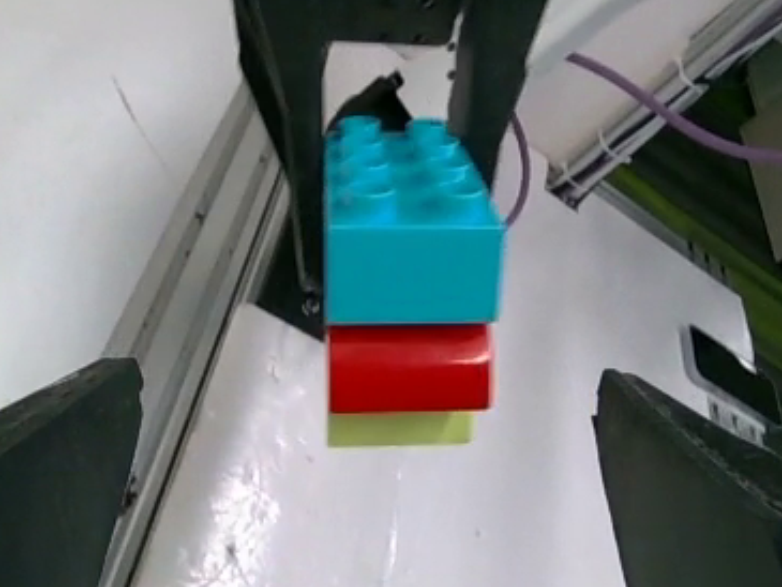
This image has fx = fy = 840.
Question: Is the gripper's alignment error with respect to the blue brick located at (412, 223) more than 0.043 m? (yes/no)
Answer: no

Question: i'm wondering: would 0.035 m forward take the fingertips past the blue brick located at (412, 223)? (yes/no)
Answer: yes

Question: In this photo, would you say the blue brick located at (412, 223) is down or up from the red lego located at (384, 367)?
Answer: up

